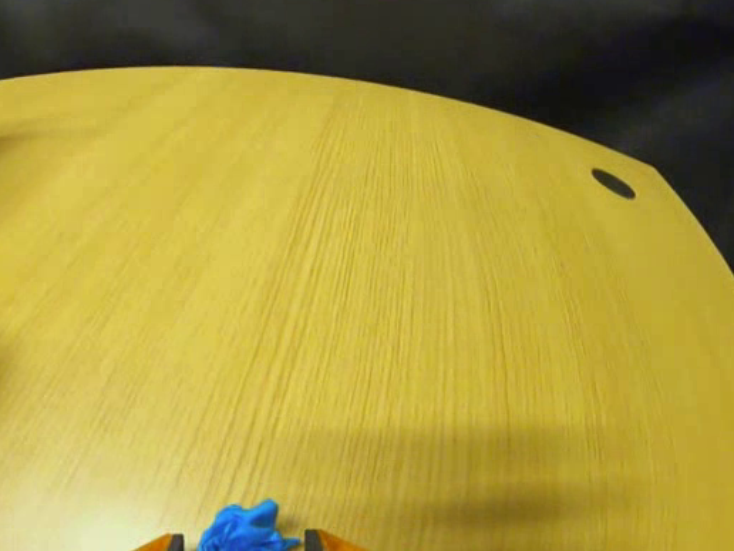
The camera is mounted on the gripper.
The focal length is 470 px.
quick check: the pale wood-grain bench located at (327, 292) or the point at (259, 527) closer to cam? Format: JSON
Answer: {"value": "point at (259, 527)"}
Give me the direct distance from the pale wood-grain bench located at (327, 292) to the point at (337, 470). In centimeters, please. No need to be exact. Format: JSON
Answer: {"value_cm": 9}
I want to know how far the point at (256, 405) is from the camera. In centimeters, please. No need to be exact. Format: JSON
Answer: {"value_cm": 16}
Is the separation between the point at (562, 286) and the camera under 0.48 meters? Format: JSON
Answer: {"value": true}
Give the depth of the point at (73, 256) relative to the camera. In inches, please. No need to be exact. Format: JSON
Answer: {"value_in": 8}
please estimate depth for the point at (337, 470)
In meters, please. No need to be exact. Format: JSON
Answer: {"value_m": 0.15}
